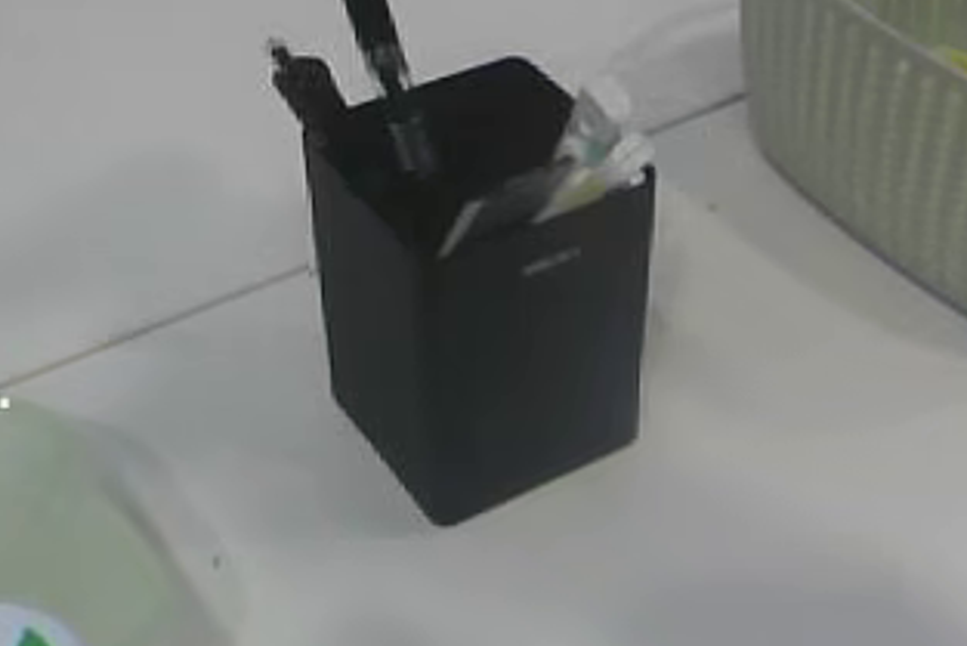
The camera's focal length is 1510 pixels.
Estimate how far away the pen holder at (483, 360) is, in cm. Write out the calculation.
Actual span ≈ 12.7 cm
Edge pixels: (468, 73), (517, 494)
Span in pixels = √((517 − 468)² + (494 − 73)²) = 424 px
Depth = focal length × actual span ÷ span in pixels = 1510 × 12.7 ÷ 424 = 45.2 cm
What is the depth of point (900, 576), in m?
0.445
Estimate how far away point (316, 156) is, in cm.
42.4
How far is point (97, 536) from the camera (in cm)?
38.9
